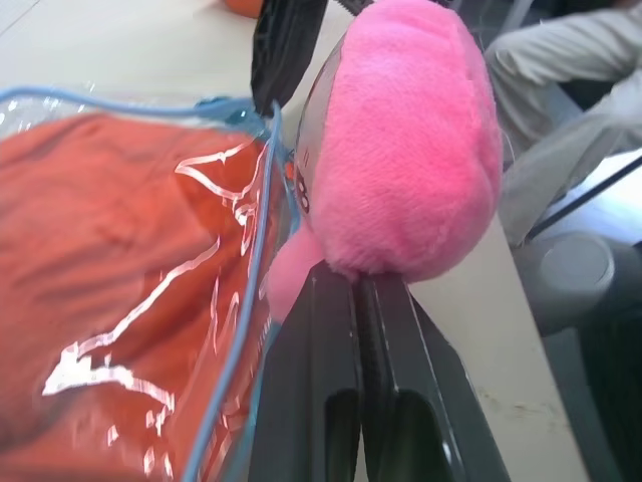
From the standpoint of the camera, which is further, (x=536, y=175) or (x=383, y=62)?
(x=536, y=175)

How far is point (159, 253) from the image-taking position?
0.183m

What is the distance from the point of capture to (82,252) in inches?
7.12

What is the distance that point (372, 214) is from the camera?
7.6 centimetres

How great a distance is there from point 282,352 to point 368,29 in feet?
0.264

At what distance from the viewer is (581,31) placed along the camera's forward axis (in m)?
0.877

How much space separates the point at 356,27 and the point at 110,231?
149 millimetres

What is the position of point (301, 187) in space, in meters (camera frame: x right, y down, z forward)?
(-0.005, -0.014, 0.099)

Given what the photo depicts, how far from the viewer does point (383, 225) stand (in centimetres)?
7.5

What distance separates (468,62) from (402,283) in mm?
57

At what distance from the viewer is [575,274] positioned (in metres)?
0.374

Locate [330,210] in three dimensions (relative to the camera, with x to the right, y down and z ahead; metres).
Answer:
(0.002, -0.007, 0.081)

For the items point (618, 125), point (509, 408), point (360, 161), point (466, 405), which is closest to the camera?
point (466, 405)

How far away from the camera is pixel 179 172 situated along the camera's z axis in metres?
0.211

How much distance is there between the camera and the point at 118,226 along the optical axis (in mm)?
191

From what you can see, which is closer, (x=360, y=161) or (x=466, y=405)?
(x=466, y=405)

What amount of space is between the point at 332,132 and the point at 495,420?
0.552 ft

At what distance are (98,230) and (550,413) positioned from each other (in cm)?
23.5

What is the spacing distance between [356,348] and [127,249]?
15.4 cm

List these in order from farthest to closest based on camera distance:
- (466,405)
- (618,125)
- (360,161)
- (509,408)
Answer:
(618,125) → (509,408) → (360,161) → (466,405)

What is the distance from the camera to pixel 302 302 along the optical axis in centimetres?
7.0

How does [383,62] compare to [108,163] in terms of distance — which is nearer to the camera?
[383,62]

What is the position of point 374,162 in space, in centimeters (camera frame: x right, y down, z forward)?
(1.1, -1.6, 7.9)
